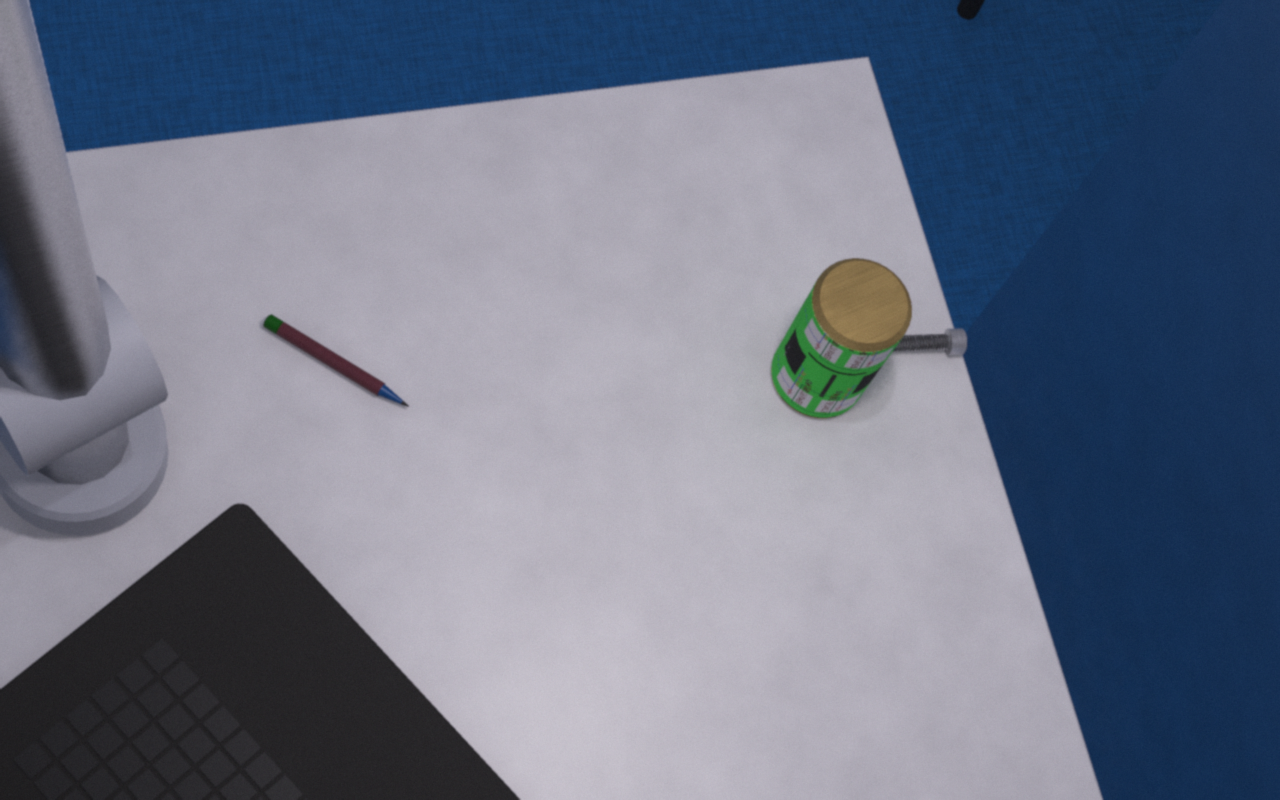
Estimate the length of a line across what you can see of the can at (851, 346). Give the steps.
True size ~ 6.3 cm
Opposite edges: (800, 310), (880, 366)
Apparent size = sqrt((880 - 800)**2 + (366 - 310)**2) = 98 px
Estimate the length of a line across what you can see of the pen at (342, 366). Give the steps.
True size ~ 11.0 cm
Opposite edges: (265, 319), (408, 406)
Apparent size = sqrt((408 - 265)**2 + (406 - 319)**2) = 167 px
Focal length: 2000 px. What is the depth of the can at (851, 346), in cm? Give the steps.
Distance = focal length * true size / apparent size = 2000 * 6.3 / 98 = 128.6 cm
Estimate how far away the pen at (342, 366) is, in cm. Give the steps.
Distance = focal length * true size / apparent size = 2000 * 11.0 / 167 = 131.7 cm
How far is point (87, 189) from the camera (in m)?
1.34
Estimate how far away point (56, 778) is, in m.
1.18
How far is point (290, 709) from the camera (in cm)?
122.3
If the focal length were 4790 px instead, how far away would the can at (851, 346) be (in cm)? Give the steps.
Distance = focal length * true size / apparent size = 4790 * 6.3 / 98 = 307.9 cm
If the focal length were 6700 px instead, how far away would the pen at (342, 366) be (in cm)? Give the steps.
Distance = focal length * true size / apparent size = 6700 * 11.0 / 167 = 441.3 cm
